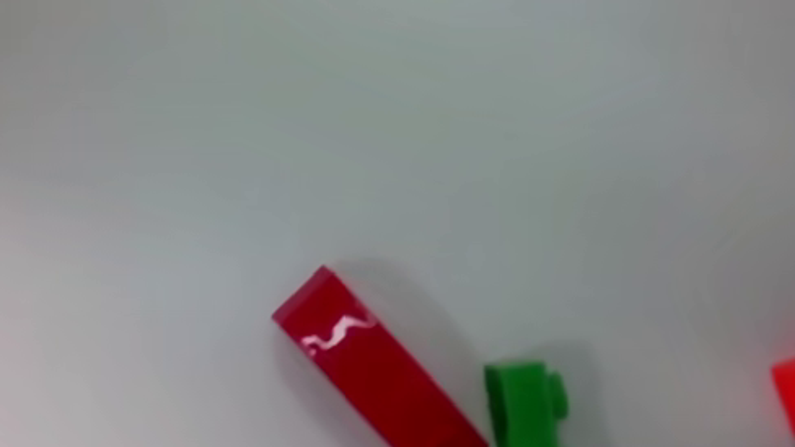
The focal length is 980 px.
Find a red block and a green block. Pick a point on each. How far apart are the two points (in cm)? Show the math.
Red block: pixel (325, 318), depth ≈ 19.5 cm
Green block: pixel (528, 395), depth ≈ 19.4 cm
Difference across the image ≈ 4.2 cm
Depth difference = 19.5 − 19.4 = 0.1 cm
Straight-line distance = √(difference across the image² + depth difference²) = √(4.2² + 0.1²) = 4.2 cm
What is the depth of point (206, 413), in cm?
20.1
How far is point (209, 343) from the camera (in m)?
0.203
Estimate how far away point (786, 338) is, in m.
0.213
